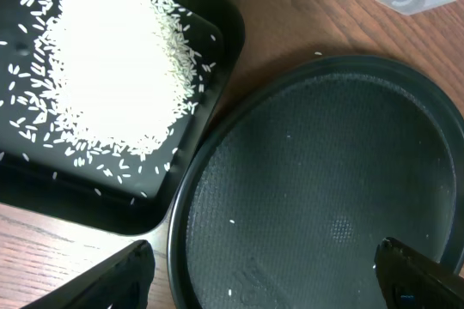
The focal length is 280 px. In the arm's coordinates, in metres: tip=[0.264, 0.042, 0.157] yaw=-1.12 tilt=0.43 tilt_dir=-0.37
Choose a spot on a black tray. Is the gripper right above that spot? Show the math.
Black tray: pixel (24, 188)
Spot straight below the gripper: (207, 162)
Gap right in the picture ~ -0.133 m
Gap up in the picture ~ -0.011 m
Picture right, in the arm's axes = (cos(yaw), sin(yaw)) = (cos(-1.12), sin(-1.12)) = (0.436, -0.900)
Picture up, in the arm's axes = (-sin(yaw), cos(yaw)) = (0.900, 0.436)
Move = gap right * picture right + gap up * picture up = -0.133 * (0.436, -0.900) + (-0.011) * (0.900, 0.436) = (-0.068, 0.115) m
Goal = tip + move = (0.264, 0.042) + (-0.068, 0.115) = (0.196, 0.157) m
Length of the move = sqrt((-0.068)**2 + 0.115**2) = 0.134 m
Lined up (within 0.02 m)? 0.134 >= 0.02, so no
